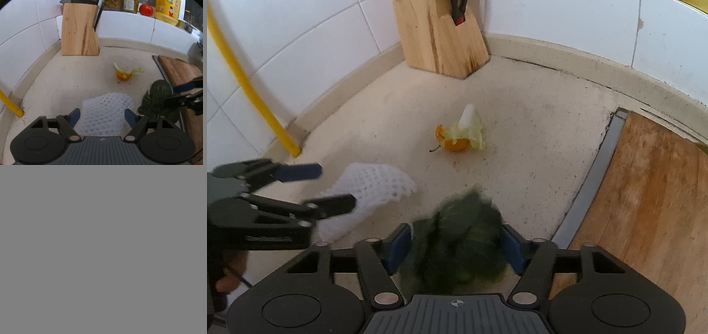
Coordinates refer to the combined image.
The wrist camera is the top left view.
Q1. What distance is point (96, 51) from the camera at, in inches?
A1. 13.1 in.

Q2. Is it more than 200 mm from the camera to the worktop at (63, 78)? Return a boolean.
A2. True

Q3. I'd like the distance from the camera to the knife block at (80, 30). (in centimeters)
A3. 27.2 cm.

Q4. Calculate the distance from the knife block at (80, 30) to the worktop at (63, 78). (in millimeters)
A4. 171 mm.

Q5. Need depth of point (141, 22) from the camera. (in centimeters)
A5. 30.9 cm.

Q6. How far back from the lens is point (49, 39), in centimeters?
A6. 31.9 cm.

